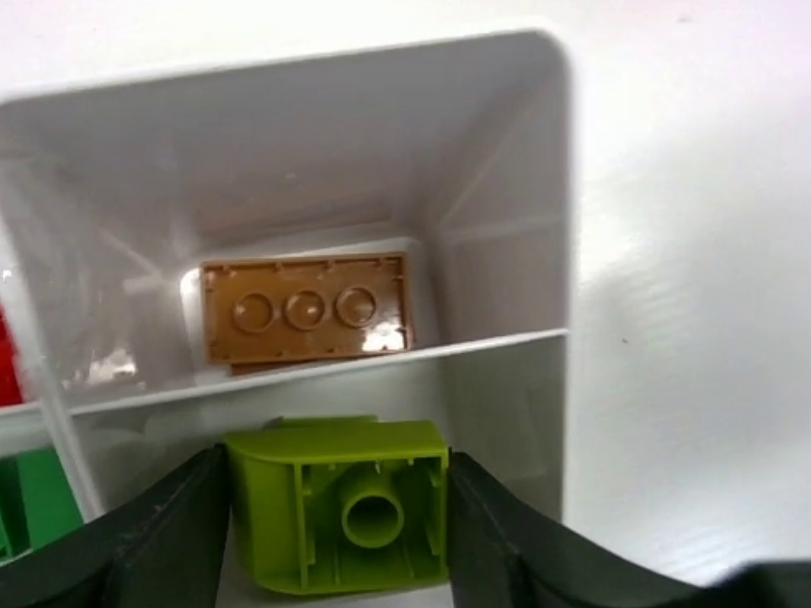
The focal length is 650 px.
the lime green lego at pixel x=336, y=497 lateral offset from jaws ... right 0.001m
